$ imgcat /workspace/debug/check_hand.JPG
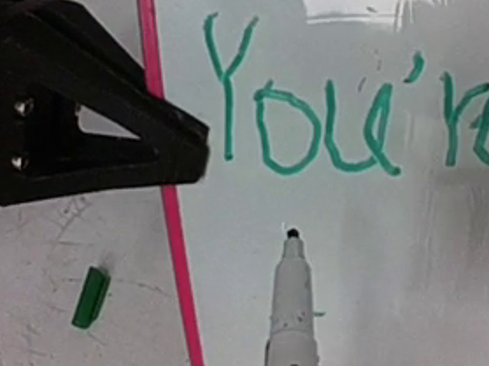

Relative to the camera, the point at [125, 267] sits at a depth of 405mm.
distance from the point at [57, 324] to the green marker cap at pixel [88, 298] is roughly 32mm
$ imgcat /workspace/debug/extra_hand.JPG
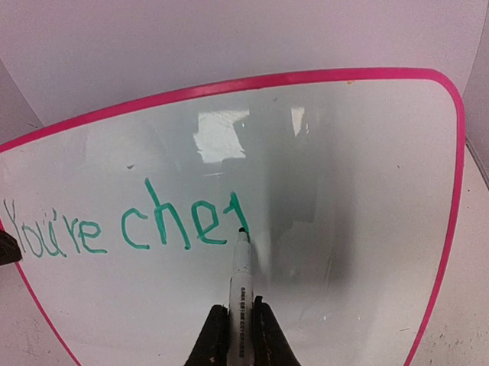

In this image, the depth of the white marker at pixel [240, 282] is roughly 101mm.
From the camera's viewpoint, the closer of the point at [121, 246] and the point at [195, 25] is the point at [121, 246].
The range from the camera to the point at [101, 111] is 130mm.
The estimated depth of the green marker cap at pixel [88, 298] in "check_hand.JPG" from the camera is 390mm.
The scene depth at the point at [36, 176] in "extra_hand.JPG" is 146mm.
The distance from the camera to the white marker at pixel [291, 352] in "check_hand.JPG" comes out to 105mm.
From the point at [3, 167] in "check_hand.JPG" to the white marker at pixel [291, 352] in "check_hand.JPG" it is 138mm.
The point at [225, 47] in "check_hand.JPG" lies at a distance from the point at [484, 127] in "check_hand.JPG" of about 84mm.
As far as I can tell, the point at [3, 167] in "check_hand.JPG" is 201mm from the camera.
